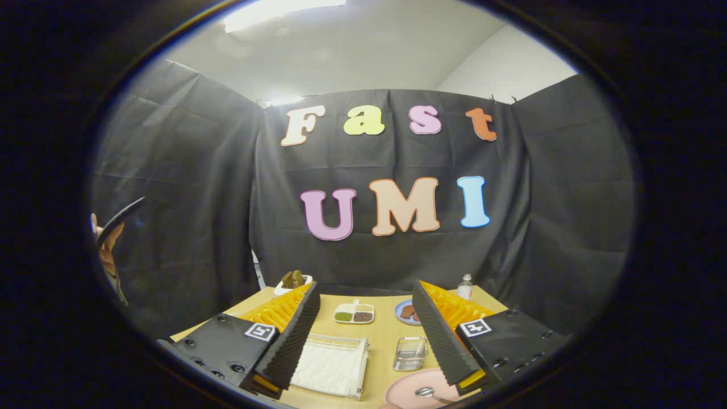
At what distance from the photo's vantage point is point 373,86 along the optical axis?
2.135m

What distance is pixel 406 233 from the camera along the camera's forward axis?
921mm

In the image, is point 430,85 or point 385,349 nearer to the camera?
point 385,349

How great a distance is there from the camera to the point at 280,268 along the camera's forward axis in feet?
3.165

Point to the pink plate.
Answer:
(406,393)

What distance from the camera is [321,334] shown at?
1.656 ft

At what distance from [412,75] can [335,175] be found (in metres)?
2.315

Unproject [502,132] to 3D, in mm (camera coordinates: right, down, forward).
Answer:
(878, -597, 860)

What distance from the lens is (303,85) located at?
1.877 metres

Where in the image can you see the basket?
(410, 353)

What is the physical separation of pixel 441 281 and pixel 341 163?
2.978ft

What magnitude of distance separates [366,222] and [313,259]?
14.98 inches

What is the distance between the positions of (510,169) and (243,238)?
1.643 m

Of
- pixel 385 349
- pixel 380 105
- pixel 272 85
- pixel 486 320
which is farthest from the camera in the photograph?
pixel 272 85

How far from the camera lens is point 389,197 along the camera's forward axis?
940mm

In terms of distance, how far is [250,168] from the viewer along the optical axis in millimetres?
969

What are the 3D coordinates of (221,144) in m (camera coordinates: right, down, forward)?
(-0.835, -0.447, 0.746)

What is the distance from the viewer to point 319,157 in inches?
39.44

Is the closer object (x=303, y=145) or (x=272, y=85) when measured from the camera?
(x=303, y=145)
